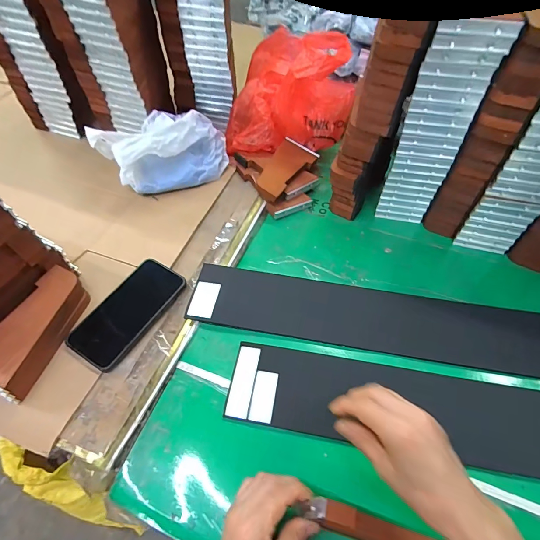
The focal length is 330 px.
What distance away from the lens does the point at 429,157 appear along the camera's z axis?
47.0 centimetres

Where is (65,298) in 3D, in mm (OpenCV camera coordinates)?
(-268, 37, 432)

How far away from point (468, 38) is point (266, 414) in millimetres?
471

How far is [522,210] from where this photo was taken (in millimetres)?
469

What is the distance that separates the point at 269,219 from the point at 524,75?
38.2 cm

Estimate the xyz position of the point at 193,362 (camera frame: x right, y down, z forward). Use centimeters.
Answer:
(-10.1, 12.2, 43.2)

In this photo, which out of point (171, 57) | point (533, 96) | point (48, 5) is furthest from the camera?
point (171, 57)

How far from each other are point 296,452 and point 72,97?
70.4 cm

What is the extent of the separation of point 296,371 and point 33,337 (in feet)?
1.060

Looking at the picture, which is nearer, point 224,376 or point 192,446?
point 192,446

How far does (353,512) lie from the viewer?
0.280m

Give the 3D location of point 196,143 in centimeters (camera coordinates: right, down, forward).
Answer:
(-13.3, -22.7, 59.2)

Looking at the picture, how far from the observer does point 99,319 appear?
0.452m

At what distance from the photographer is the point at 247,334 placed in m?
0.457

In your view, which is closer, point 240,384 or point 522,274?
point 240,384

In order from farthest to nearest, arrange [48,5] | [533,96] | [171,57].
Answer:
1. [171,57]
2. [48,5]
3. [533,96]

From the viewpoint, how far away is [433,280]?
51.3 cm

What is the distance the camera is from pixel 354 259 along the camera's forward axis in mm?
534

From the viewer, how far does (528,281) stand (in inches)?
20.58

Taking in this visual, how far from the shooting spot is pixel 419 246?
1.810ft

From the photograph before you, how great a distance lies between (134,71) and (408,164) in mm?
465

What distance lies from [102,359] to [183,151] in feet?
1.201
